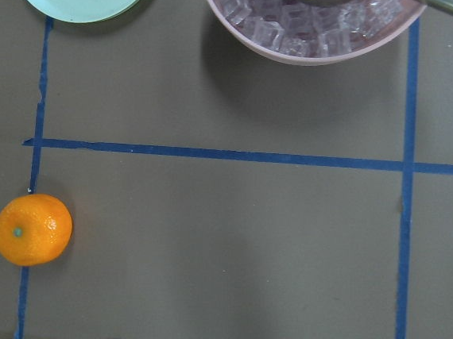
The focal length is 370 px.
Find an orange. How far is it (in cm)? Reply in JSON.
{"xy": [32, 232], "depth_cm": 36.2}
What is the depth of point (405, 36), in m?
0.378
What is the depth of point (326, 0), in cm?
30.0
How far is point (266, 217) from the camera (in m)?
0.386
